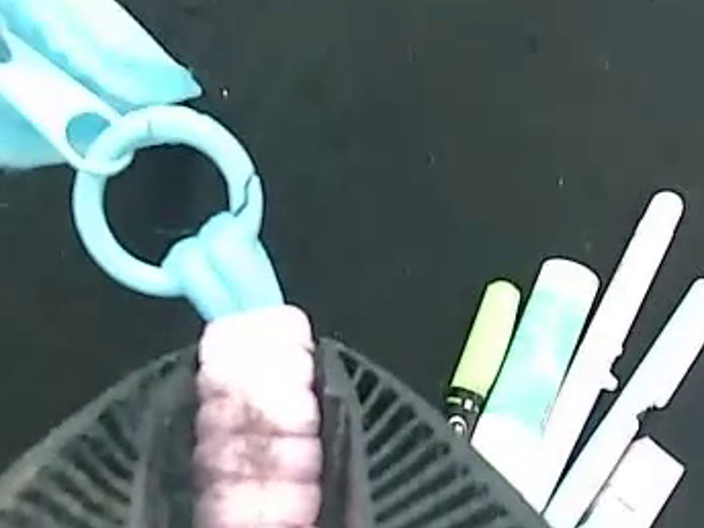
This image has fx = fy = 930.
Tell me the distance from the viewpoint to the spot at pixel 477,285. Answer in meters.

0.319 m

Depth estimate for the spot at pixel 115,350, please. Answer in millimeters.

282 mm

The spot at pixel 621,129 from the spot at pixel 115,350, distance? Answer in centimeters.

20.0 cm

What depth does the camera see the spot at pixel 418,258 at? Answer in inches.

12.4 in

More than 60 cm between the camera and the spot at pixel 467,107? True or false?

false

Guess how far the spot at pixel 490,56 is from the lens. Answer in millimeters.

342 mm

